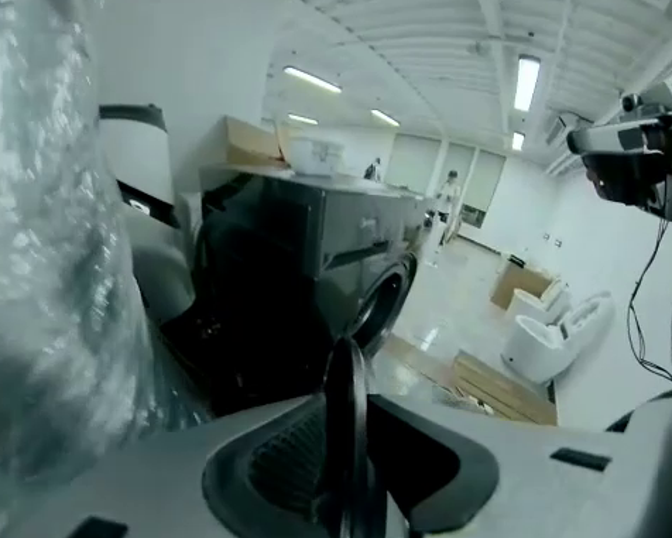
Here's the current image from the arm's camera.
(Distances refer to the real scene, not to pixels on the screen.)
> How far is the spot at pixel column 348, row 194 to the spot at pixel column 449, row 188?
5.87 m
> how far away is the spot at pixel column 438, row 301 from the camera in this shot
2.29 m
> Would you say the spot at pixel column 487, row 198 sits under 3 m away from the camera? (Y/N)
N
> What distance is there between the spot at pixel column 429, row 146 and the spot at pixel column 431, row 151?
0.17 m
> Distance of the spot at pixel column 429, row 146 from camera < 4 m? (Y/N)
N
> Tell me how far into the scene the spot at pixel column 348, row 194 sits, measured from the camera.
0.30 m
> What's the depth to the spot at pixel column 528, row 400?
1.03 m
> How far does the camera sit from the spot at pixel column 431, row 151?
5.23 m
